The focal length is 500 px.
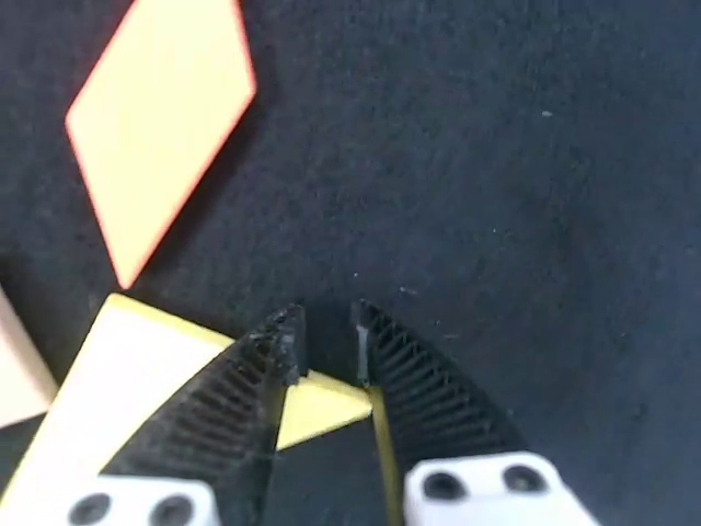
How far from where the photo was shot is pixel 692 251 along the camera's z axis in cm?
15.3

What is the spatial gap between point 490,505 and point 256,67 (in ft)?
0.30

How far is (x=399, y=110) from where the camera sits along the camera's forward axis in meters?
0.11

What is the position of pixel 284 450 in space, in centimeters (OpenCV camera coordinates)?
(-1.6, 5.1, 13.0)

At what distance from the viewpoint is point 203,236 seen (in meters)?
0.11

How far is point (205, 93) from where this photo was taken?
94 mm

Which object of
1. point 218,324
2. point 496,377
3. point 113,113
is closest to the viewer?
point 113,113

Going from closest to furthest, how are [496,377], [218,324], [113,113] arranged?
[113,113]
[218,324]
[496,377]

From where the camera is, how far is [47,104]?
96 mm

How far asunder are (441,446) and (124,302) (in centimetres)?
7.2

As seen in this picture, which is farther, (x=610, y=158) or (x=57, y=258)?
(x=610, y=158)

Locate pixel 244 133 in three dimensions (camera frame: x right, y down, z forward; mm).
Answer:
(-21, -26, 107)

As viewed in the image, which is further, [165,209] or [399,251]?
[399,251]

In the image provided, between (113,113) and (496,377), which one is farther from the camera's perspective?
(496,377)

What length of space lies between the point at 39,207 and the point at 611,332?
156mm

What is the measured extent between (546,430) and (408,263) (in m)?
0.08

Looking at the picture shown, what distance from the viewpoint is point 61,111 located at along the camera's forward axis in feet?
0.32

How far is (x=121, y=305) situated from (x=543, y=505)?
8.8 cm

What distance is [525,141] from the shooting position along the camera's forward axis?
125mm

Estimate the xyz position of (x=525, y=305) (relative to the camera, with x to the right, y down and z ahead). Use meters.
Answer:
(0.051, 0.014, 0.141)

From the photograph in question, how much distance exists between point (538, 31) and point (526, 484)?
0.324ft

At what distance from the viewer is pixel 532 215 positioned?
5.23 inches

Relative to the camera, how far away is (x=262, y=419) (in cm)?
9.2
